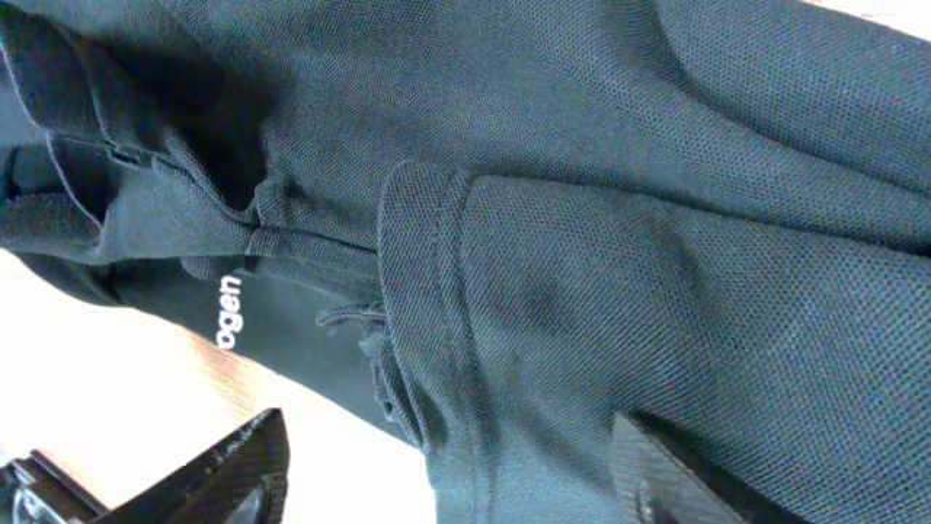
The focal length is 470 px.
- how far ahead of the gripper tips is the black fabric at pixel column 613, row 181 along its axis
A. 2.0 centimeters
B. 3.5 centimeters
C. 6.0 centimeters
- B. 3.5 centimeters
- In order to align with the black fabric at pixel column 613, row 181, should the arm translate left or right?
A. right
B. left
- A. right
